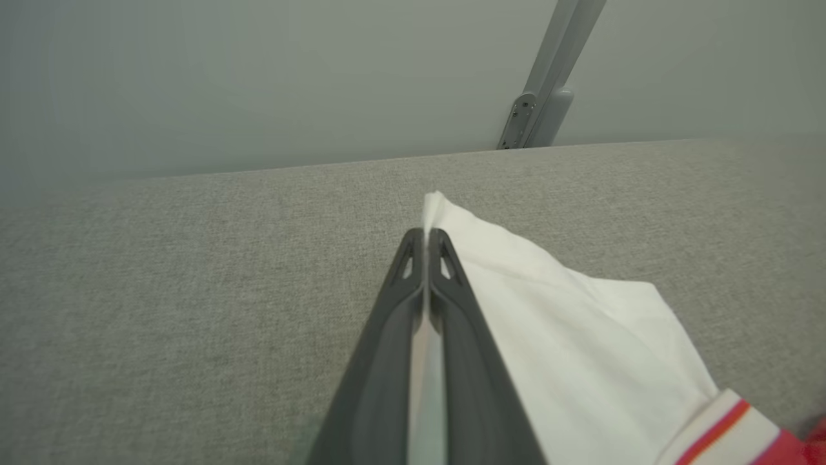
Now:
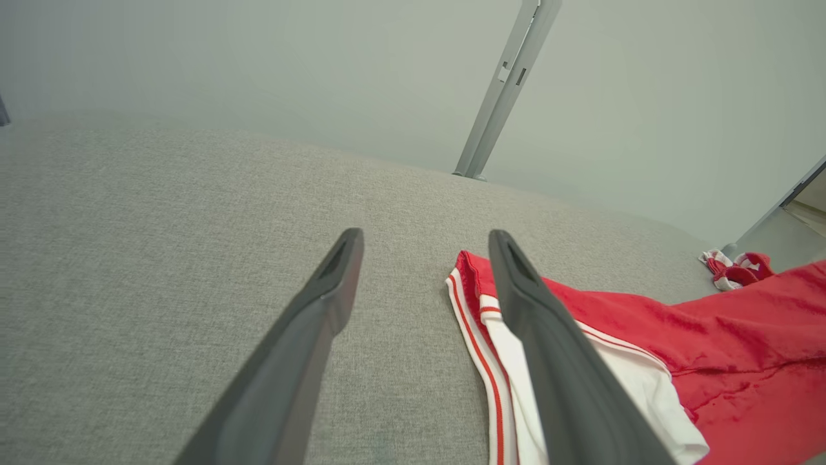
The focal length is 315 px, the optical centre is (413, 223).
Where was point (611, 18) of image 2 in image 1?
out of view
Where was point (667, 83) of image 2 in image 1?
out of view
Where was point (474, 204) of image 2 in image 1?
[712, 312]
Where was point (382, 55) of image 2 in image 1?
out of view
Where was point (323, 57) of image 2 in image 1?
out of view
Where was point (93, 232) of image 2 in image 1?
out of view
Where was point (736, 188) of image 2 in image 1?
out of view
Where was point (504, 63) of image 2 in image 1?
out of view
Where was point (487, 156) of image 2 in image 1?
[582, 61]
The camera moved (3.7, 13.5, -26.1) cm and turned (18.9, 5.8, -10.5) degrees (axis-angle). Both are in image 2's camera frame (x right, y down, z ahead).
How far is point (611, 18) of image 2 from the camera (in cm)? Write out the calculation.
Match in image 1: out of view, so can't triangulate
Estimated depth: about 61.8 cm
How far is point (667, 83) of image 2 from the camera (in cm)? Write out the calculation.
Match in image 1: out of view, so can't triangulate
Estimated depth: about 70.6 cm
